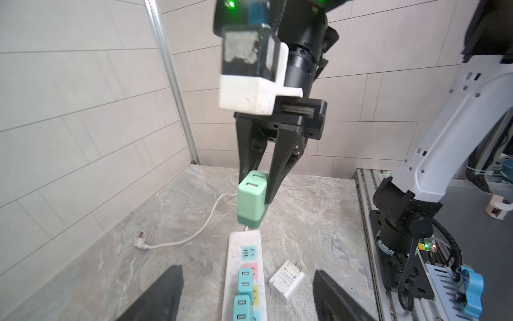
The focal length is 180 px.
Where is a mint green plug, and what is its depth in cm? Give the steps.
Location: (252, 211)
Opposite edges: (237, 199), (264, 199)
Size in the image = 264 − 237 = 27 px
Physical size ≈ 2.8 cm
Distance from the camera = focal length × physical size / size in the image = 180 × 2.8 / 27 = 18.7 cm
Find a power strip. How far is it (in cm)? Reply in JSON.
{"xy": [244, 245], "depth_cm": 41.6}
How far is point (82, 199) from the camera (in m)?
0.51
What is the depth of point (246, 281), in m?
0.31
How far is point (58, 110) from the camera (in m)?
0.45
